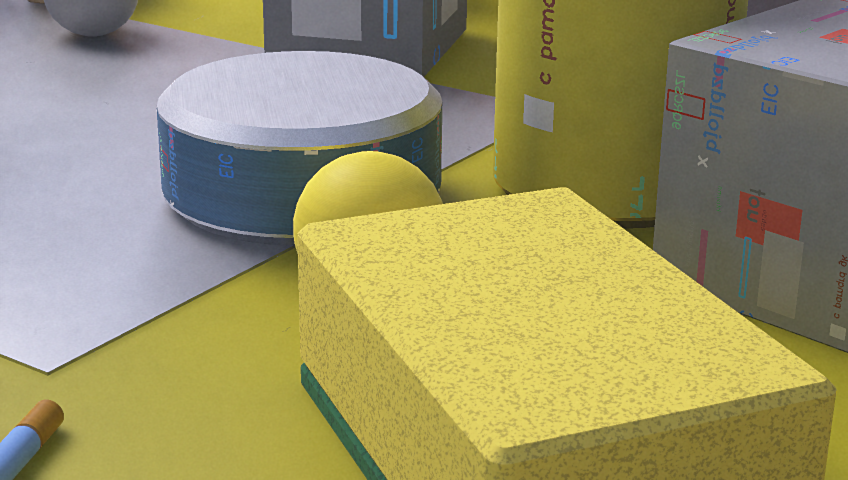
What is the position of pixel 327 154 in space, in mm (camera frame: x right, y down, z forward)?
(-27, -23, 407)

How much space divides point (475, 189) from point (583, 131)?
0.174ft

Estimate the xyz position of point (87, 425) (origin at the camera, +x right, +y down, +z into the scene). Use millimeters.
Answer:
(-75, 41, 330)

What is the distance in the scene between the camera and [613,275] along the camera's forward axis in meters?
0.31

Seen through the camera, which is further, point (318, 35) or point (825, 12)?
point (318, 35)

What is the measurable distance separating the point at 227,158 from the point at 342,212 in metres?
0.06

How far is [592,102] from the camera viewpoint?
1.378 ft

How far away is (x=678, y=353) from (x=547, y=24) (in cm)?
16.5

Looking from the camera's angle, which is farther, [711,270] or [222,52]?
[222,52]

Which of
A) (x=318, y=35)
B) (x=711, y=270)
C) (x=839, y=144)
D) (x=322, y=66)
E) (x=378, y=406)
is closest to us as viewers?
(x=378, y=406)

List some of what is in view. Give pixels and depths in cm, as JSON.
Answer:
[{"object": "can", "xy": [285, 133], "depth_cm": 40.7}]

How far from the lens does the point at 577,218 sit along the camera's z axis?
0.34 meters

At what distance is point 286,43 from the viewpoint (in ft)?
1.89

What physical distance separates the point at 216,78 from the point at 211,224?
0.172 feet

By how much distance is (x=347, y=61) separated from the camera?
467 millimetres

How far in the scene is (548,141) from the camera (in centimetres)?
43.1

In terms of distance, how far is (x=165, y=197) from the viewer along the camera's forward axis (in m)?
0.44

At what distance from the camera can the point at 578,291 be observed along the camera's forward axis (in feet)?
0.99
